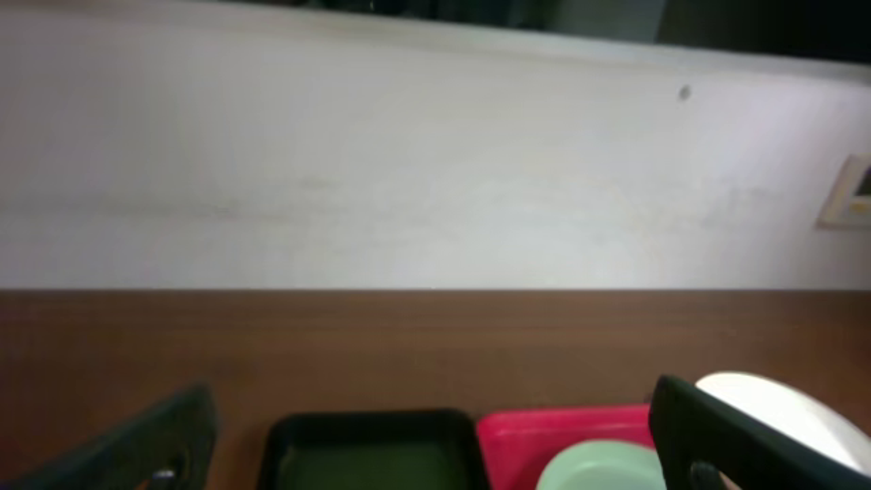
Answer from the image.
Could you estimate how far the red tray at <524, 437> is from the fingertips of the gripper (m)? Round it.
0.40
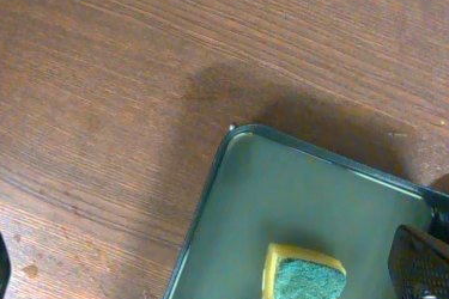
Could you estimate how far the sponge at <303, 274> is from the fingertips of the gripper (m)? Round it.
0.22
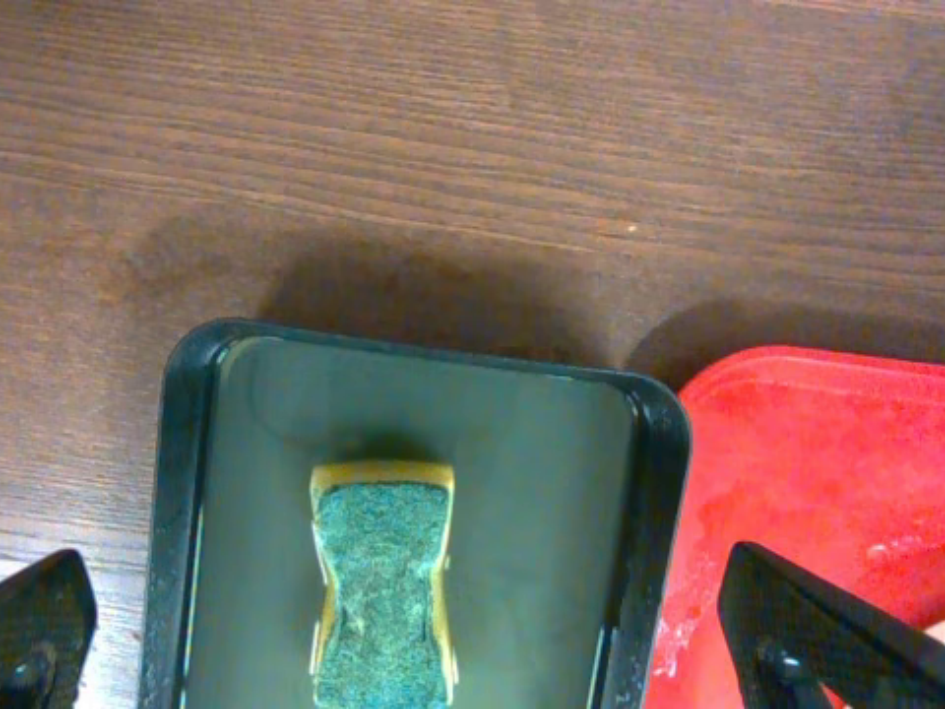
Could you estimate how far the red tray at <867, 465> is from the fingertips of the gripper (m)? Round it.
0.25
